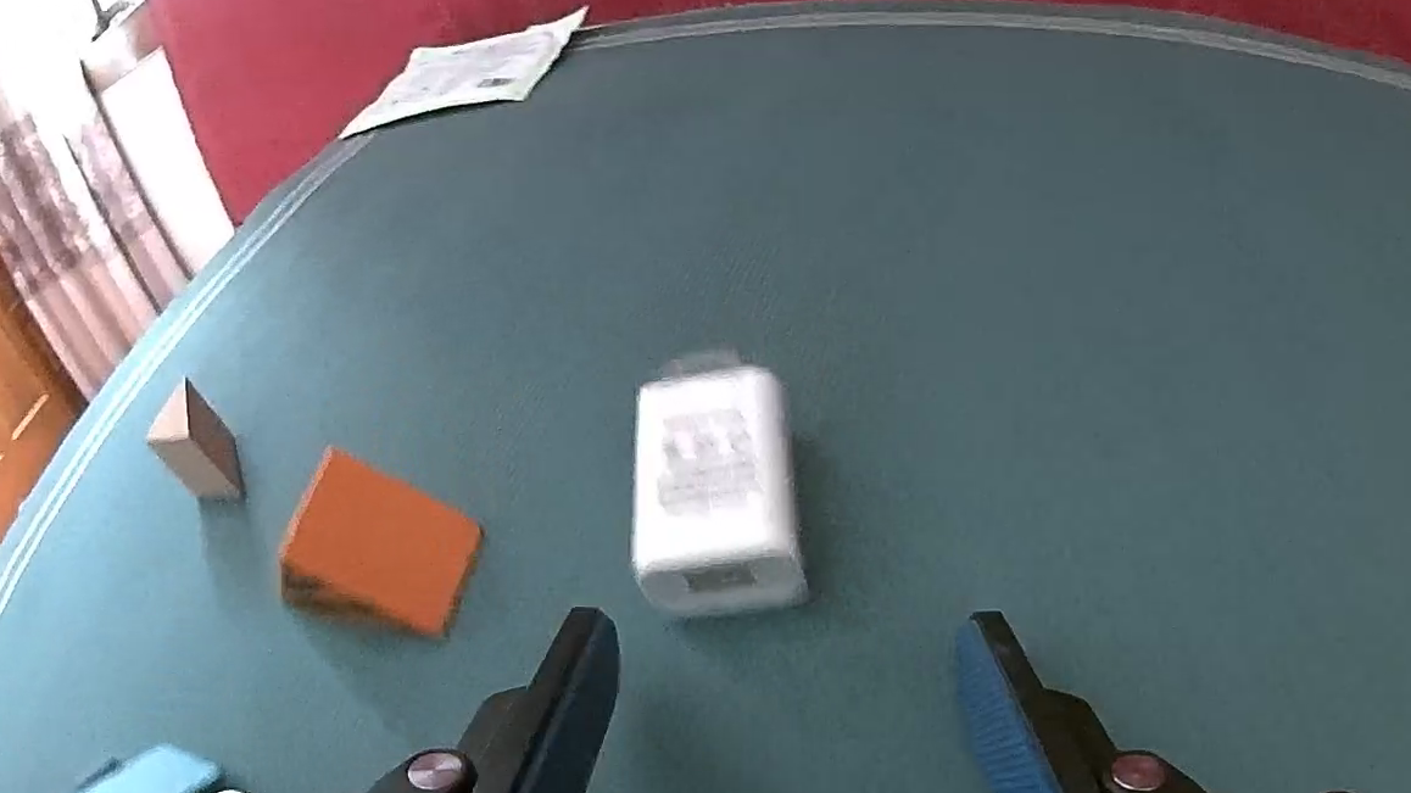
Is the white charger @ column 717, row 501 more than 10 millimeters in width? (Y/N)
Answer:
Y.
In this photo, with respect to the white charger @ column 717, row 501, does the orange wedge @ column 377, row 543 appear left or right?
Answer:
Left.
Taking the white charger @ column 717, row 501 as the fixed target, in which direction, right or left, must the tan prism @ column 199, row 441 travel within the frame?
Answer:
Right.
